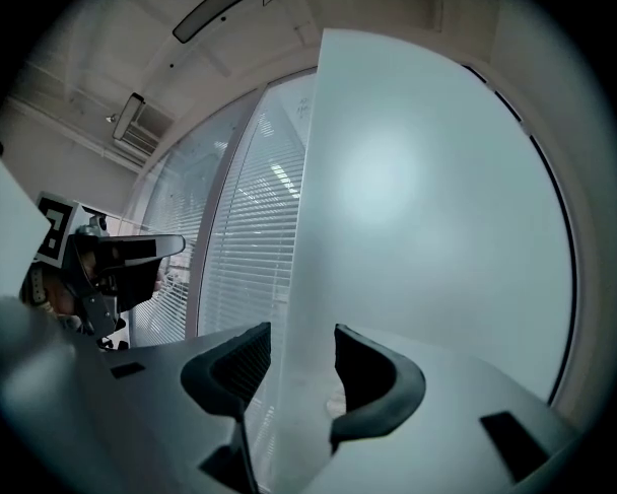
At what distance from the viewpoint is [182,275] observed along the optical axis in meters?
0.552

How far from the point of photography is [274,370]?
0.345m

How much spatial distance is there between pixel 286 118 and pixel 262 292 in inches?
28.09

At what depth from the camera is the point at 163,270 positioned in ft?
2.099

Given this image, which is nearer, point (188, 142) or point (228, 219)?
point (228, 219)

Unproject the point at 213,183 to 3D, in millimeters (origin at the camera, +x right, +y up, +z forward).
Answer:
(-425, 290, 592)

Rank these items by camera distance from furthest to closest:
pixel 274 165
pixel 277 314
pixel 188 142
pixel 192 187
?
pixel 188 142, pixel 192 187, pixel 274 165, pixel 277 314

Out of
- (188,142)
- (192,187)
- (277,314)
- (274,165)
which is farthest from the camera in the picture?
(188,142)

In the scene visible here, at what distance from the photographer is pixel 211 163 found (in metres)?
0.660

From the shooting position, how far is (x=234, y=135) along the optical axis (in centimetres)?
64.8

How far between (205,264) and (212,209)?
0.730 ft

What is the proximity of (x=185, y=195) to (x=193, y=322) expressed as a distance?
679mm

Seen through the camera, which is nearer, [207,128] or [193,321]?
[193,321]

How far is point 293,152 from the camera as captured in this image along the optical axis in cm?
48.5

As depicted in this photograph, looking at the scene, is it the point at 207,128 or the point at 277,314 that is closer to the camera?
the point at 277,314

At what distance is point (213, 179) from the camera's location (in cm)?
61.1

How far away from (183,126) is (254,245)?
1982 millimetres

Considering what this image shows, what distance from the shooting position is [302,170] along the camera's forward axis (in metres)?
0.453

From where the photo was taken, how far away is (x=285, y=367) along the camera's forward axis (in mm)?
328

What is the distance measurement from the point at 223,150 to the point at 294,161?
47.2 cm

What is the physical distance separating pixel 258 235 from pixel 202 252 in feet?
0.863

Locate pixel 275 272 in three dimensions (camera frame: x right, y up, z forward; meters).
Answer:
(-0.091, -0.070, 0.412)

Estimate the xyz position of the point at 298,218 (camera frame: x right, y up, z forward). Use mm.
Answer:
(-26, 78, 412)
